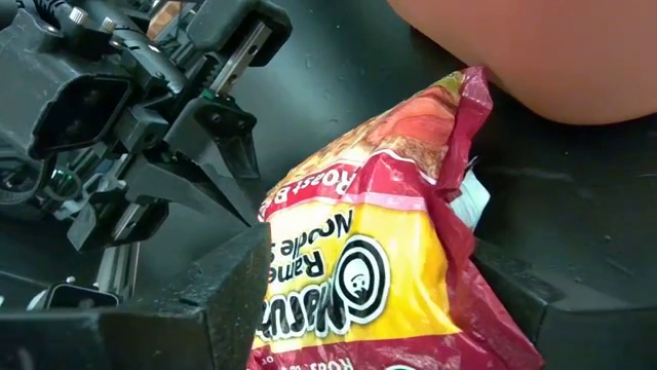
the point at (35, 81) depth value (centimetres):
13.8
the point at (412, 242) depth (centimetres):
9.8
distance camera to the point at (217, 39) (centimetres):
16.7
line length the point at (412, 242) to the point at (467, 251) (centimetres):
1.7
